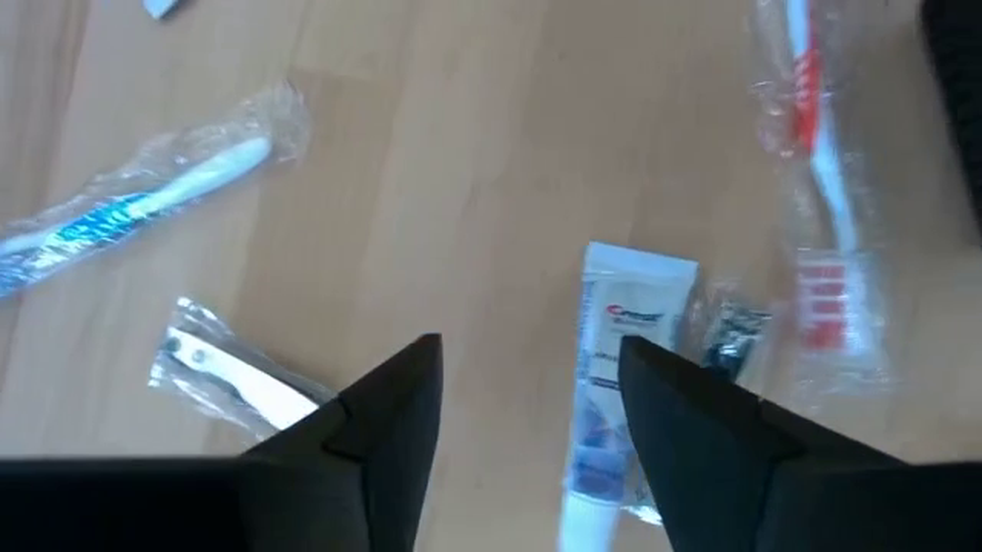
What's the straight-line gap from fingertip to the red-marked wrapped toothbrush @ (806, 183), in centimeters?

From the end effector fingertips to the red-marked wrapped toothbrush @ (806, 183) it is 12.3 centimetres.

